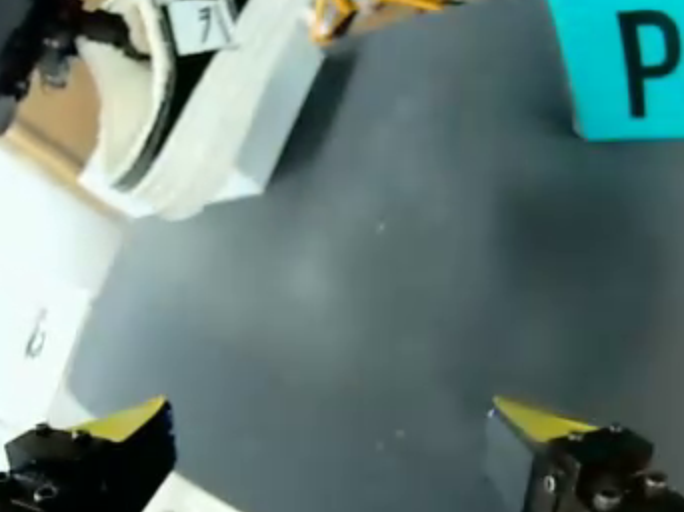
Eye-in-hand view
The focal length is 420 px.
Operator: Is the distance from the camera to pixel (545, 309) smaller than the distance from the camera to pixel (435, 183)?
Robot: Yes
Operator: Please report the distance between the lens and pixel (347, 249). Round it.
Robot: 0.41 metres
Operator: Which is further off, pixel (85, 99) or pixel (221, 397)?
Robot: Pixel (85, 99)
Operator: Need to know how much deeper pixel (75, 135) is than pixel (477, 47). Round it.
Robot: 0.78 metres
Operator: Please compute the straight-line distance between pixel (545, 309) and pixel (75, 135). Round it.
Robot: 1.52 metres
Operator: I need the actual distance from pixel (221, 397) to pixel (435, 183), not the on-screen one. Round it.
Robot: 0.30 metres
